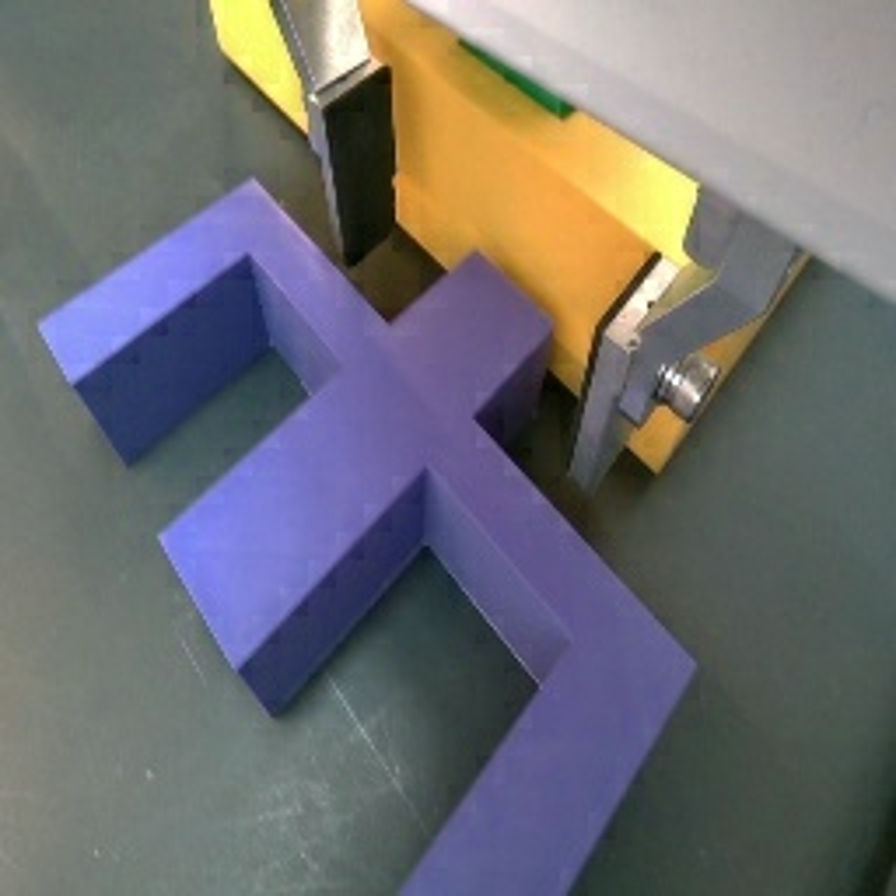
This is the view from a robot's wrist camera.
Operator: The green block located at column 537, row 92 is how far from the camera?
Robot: Approx. 0.143 metres
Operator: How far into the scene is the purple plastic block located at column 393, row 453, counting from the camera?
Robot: Approx. 0.127 metres
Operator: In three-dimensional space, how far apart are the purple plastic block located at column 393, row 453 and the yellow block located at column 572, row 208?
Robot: Approx. 0.063 metres
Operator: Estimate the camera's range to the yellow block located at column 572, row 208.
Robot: Approx. 0.135 metres
